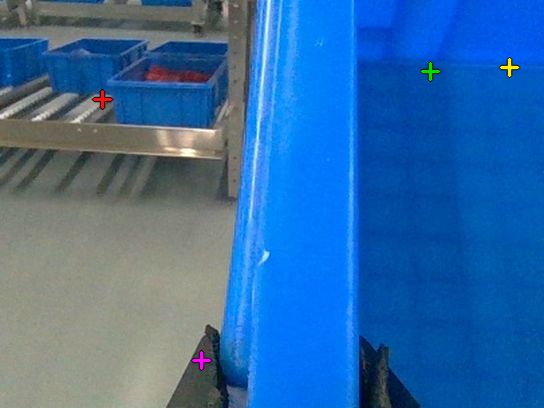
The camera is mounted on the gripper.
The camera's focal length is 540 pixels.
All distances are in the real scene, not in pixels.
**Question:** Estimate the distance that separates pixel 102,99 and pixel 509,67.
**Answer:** 2149 mm

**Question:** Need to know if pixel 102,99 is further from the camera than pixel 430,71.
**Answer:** yep

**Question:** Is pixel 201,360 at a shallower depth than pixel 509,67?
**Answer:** yep

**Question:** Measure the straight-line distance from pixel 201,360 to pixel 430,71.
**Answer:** 252 mm

